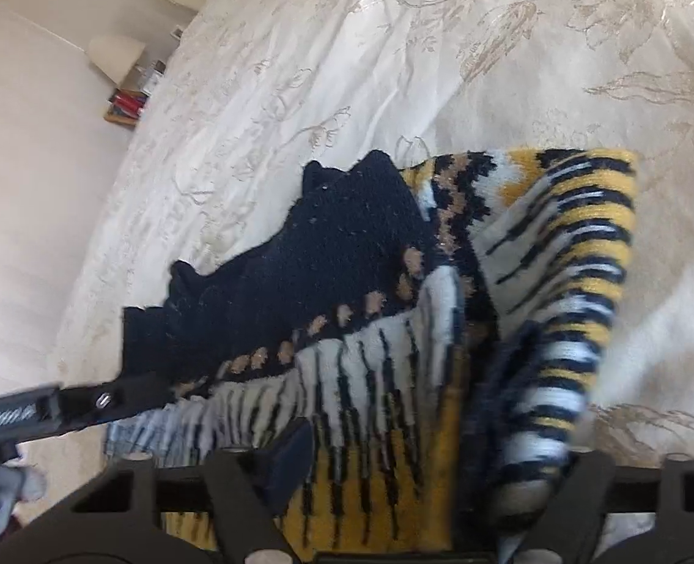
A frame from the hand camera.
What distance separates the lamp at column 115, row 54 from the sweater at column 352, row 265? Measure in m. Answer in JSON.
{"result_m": 1.869}

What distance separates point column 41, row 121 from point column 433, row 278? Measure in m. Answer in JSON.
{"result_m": 1.953}

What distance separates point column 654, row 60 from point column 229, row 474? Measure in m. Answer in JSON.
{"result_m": 0.203}

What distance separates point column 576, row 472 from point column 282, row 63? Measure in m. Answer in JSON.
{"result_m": 0.493}

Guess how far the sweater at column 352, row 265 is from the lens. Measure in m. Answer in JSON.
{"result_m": 0.211}

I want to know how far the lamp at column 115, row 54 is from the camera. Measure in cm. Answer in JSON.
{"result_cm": 151.9}

